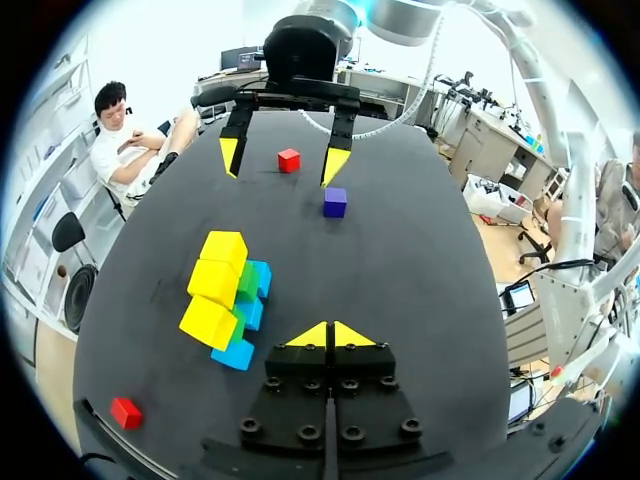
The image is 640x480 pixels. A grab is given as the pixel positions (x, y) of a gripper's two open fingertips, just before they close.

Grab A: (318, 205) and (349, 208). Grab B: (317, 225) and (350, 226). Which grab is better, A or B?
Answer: A

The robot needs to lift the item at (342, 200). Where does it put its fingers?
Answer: [[316, 205], [351, 208]]

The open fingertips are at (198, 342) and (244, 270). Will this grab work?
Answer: No

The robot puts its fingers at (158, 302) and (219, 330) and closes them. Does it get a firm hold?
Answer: No

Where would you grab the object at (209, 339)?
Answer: [[187, 290], [265, 319]]

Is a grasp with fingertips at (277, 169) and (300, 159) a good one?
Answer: Yes

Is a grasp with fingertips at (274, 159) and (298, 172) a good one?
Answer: Yes

